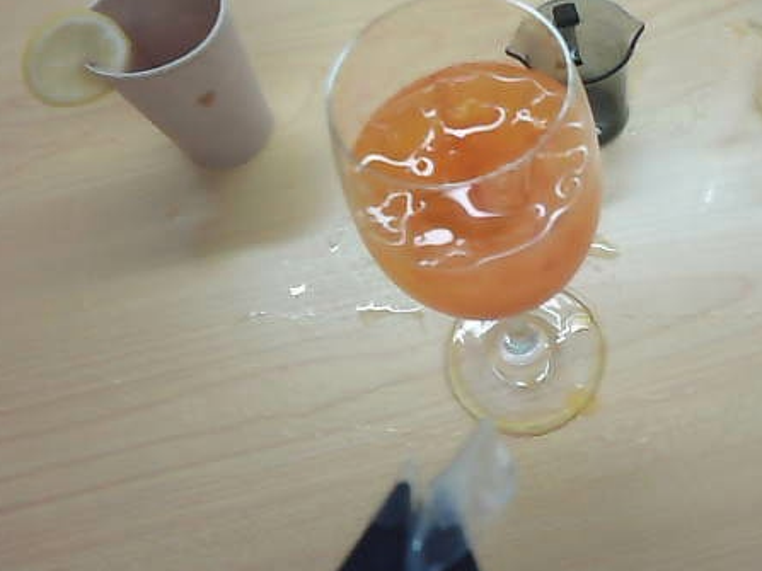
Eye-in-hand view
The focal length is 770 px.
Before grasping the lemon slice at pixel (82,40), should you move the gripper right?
Nope.

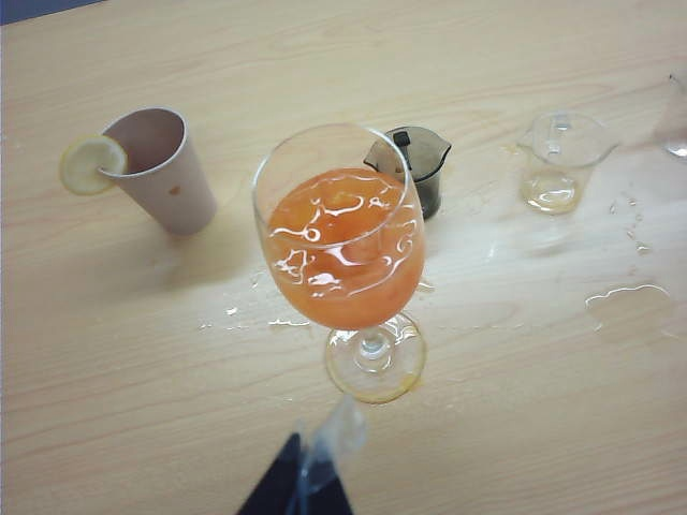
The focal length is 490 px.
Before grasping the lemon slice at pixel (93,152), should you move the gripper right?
Nope.

